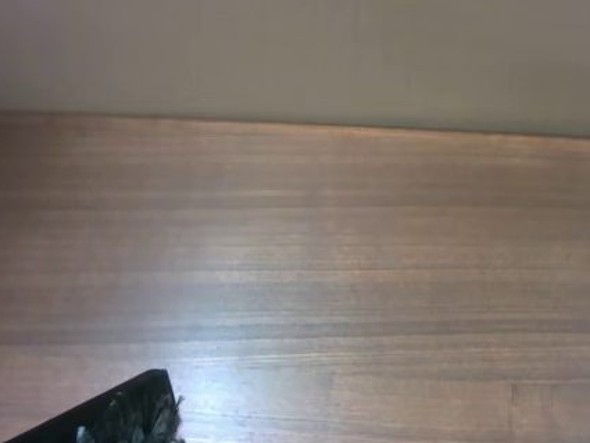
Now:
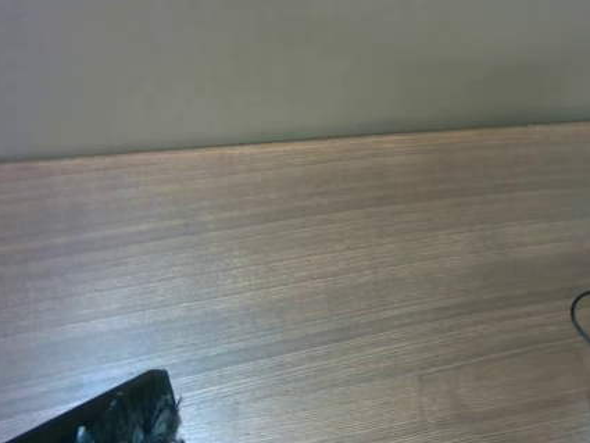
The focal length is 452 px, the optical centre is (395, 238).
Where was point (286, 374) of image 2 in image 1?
[382, 356]
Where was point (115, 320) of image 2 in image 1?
[236, 274]
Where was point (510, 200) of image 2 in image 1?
out of view
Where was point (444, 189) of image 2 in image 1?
[566, 199]
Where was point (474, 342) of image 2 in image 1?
[575, 363]
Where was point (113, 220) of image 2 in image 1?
[245, 182]
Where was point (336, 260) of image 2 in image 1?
[445, 253]
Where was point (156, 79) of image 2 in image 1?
[305, 56]
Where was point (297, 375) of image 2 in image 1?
[392, 359]
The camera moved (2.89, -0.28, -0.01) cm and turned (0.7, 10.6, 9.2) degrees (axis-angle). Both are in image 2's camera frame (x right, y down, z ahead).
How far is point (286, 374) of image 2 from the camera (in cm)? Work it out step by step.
In image 1: (382, 356)
Lens distortion: small
Corrected for the turn = (382, 356) rotated by (-0.7, -10.6, -9.2) degrees = (317, 372)
Shift in x = 317 - 286 = 31 px
Pixels from centre = 317 - 395 = -78 px
Depth = (focal length * move right - pixels from centre * move ahead) / shift = (452 * 2.89 - (-78) * (-0.01)) / 31 = (1306.28 - 0.78) / 31 = 1305.5 / 31 = 42.1 cm
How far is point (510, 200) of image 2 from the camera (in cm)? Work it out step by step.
In image 1: out of view, so can't triangulate
Estimated depth: about 52.6 cm
